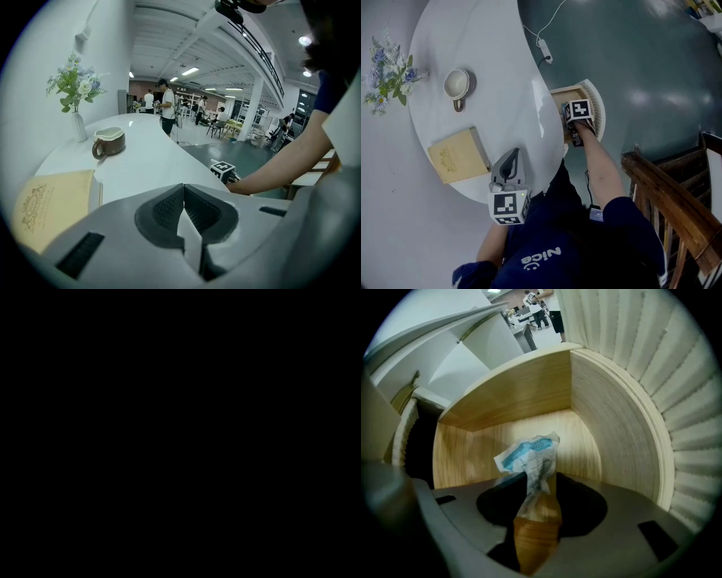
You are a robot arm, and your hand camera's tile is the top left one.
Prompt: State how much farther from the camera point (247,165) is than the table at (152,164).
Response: about 132 centimetres

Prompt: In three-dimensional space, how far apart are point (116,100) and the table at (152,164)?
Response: about 135 centimetres

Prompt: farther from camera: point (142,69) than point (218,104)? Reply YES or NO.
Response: NO

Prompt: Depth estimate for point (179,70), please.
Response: about 335 centimetres

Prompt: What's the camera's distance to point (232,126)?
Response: about 300 centimetres

